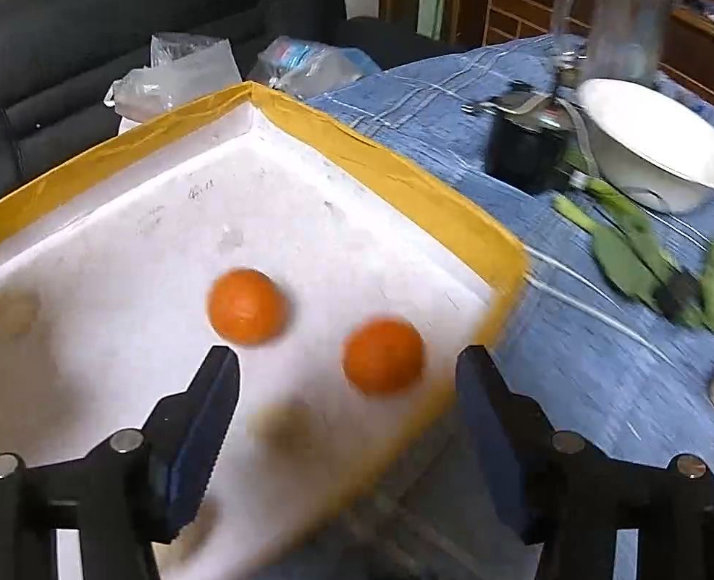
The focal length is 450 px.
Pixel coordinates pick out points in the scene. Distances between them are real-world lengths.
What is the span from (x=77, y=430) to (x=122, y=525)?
148 millimetres

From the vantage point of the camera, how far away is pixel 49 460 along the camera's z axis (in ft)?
0.515

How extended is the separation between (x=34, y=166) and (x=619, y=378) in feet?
3.029

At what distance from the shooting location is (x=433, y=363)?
204 mm

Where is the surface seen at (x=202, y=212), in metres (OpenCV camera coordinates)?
(-0.093, -0.045, 0.253)

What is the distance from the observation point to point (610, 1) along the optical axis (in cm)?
29.7

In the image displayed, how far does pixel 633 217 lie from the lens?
24.2 centimetres

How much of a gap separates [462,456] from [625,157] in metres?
0.222

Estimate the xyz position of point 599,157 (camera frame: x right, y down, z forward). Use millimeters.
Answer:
(177, -91, 278)

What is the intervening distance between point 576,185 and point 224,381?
265 millimetres

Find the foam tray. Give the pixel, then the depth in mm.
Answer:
[387,170], 241 mm

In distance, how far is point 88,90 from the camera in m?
0.691

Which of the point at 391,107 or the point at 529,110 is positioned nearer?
the point at 529,110

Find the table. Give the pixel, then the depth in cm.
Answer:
[675, 417], 18.1 cm

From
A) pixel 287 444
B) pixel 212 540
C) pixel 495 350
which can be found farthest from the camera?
pixel 495 350

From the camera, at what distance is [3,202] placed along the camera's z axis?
0.192 meters

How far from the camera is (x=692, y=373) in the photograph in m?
0.194

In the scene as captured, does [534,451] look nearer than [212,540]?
Yes

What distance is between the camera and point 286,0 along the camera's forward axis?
0.882 meters
